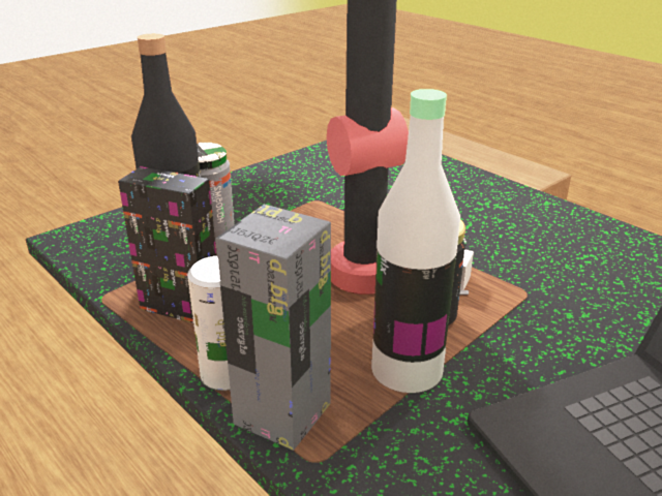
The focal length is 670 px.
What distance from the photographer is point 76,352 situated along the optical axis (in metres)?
1.981

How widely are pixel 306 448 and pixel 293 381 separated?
0.083 meters

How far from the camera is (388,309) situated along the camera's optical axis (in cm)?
64.8

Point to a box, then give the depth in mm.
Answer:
[167,236], 736 mm

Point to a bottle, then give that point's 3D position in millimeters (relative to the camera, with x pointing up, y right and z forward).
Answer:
(416, 258), at (-10, 77, 606)

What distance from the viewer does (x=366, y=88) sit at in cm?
72.3

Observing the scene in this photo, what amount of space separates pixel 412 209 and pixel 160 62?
35.2cm

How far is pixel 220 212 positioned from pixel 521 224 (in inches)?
17.53

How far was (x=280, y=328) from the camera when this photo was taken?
553mm

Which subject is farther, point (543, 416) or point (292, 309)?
point (543, 416)

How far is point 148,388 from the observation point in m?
1.852

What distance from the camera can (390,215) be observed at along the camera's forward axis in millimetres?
606

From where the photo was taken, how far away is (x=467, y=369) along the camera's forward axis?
0.722 meters

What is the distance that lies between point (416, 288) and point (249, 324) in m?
0.160

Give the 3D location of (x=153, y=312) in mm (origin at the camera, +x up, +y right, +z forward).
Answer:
(-78, -213, 804)

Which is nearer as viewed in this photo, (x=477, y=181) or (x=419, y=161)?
(x=419, y=161)

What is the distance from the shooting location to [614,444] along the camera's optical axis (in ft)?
2.011

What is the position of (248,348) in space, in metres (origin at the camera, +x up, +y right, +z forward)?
(-0.088, -0.072, 0.585)
